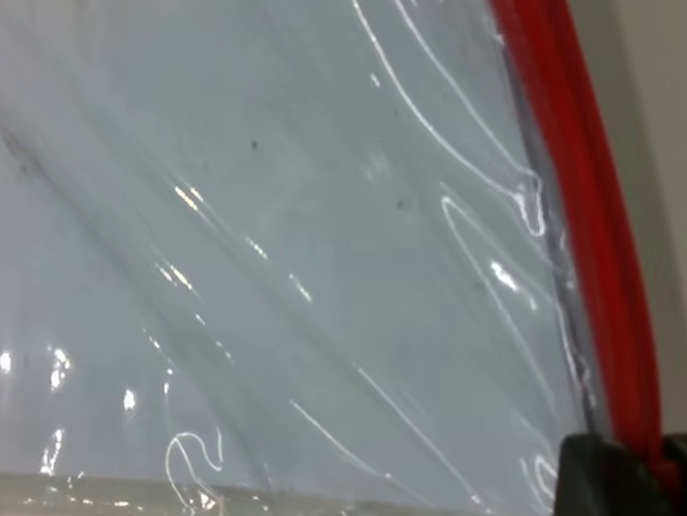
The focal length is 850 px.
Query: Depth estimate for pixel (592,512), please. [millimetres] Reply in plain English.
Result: The z-distance from the camera to pixel (592,512) is 106mm.
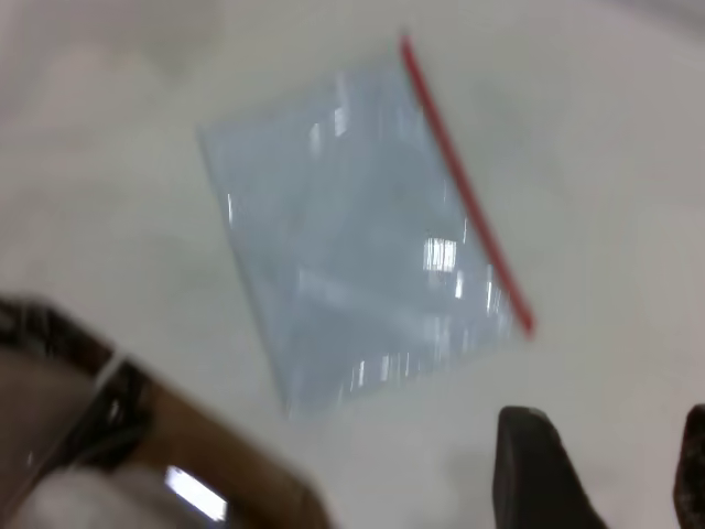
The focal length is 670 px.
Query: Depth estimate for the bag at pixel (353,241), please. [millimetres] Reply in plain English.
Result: The z-distance from the camera to the bag at pixel (353,241) is 630mm.
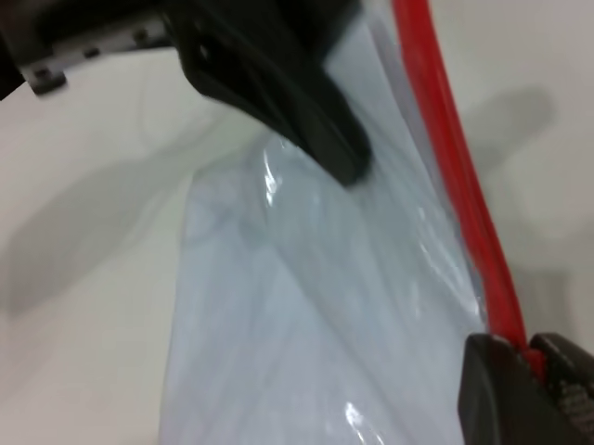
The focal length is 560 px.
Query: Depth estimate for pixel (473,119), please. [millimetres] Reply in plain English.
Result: The z-distance from the camera to pixel (473,119) is 291mm.
